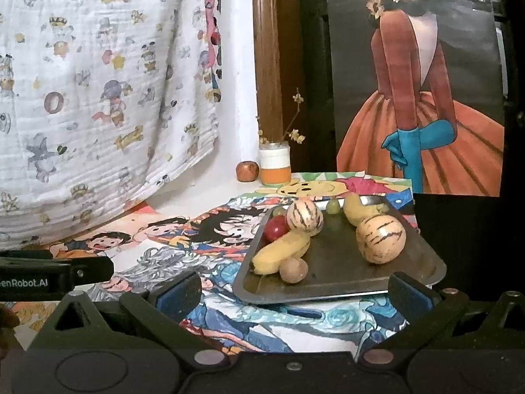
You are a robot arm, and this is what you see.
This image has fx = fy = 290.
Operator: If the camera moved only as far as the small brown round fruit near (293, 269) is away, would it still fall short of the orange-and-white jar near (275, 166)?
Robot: yes
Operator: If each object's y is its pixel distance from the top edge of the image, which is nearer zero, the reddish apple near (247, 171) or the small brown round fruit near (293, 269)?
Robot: the reddish apple
